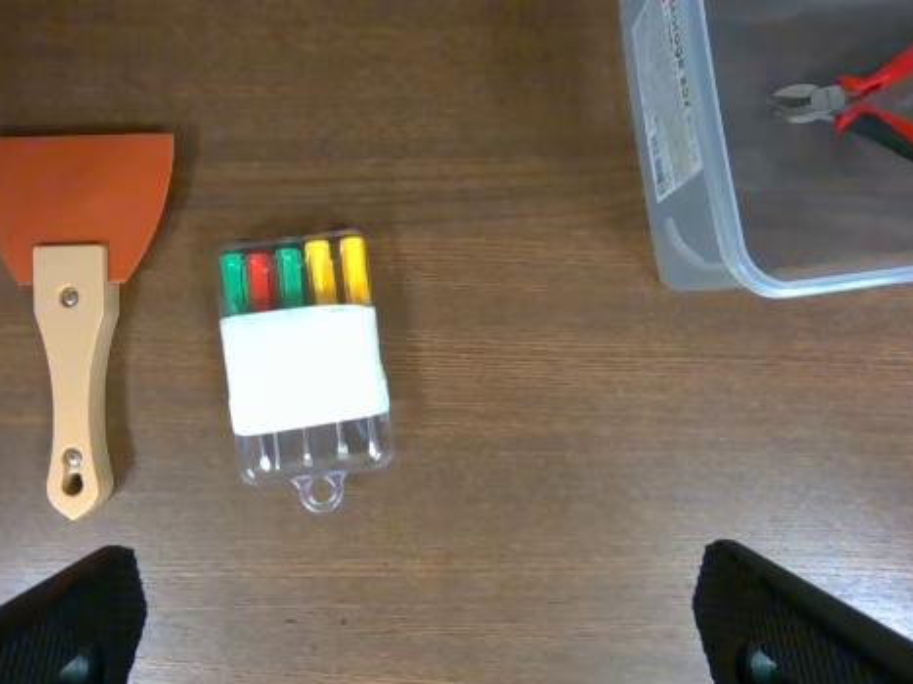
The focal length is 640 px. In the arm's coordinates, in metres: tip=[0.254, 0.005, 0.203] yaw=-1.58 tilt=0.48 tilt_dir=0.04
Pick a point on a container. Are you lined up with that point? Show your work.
Container: at (307, 382)
Where the gripper would land: (431, 434)
Error right in the image ≈ -0.055 m
Error up in the image ≈ 0.025 m
Image right, in the arm's axes = (cos(yaw), sin(yaw)) = (cos(-1.58), sin(-1.58)) = (-0.009, -1.000)
Image up, in the arm's axes = (-sin(yaw), cos(yaw)) = (1.000, -0.009)
Move = error right × image right + error up × image up = -0.055 × (-0.009, -1.000) + 0.025 × (1.000, -0.009) = (0.025, 0.055) m
Goal = tip + move = (0.254, 0.005) + (0.025, 0.055) = (0.279, 0.060) m
Distance to move = √(0.025² + 0.055²) = 0.060 m
Lined up (within 0.02 m)? 0.060 ≥ 0.02, so no
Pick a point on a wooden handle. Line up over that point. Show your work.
Wooden handle: at (77, 294)
Where the gripper would land: (431, 434)
Error right in the image ≈ -0.168 m
Error up in the image ≈ 0.065 m
Image right, in the arm's axes = (cos(yaw), sin(yaw)) = (cos(-1.58), sin(-1.58)) = (-0.009, -1.000)
Image up, in the arm's axes = (-sin(yaw), cos(yaw)) = (1.000, -0.009)
Move = error right × image right + error up × image up = -0.168 × (-0.009, -1.000) + 0.065 × (1.000, -0.009) = (0.067, 0.167) m
Goal = tip + move = (0.254, 0.005) + (0.067, 0.167) = (0.321, 0.172) m
Distance to move = √(0.067² + 0.167²) = 0.180 m
Lined up to begin with (within 0.02 m)? 0.180 ≥ 0.02, so no
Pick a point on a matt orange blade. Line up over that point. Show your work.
Matt orange blade: at (67, 188)
Where the gripper would land: (431, 434)
Error right in the image ≈ -0.174 m
Error up in the image ≈ 0.115 m
Image right, in the arm's axes = (cos(yaw), sin(yaw)) = (cos(-1.58), sin(-1.58)) = (-0.009, -1.000)
Image up, in the arm's axes = (-sin(yaw), cos(yaw)) = (1.000, -0.009)
Move = error right × image right + error up × image up = -0.174 × (-0.009, -1.000) + 0.115 × (1.000, -0.009) = (0.117, 0.173) m
Goal = tip + move = (0.254, 0.005) + (0.117, 0.173) = (0.371, 0.178) m
Distance to move = √(0.117² + 0.173²) = 0.209 m
Lined up to begin with (within 0.02 m)? 0.209 ≥ 0.02, so no
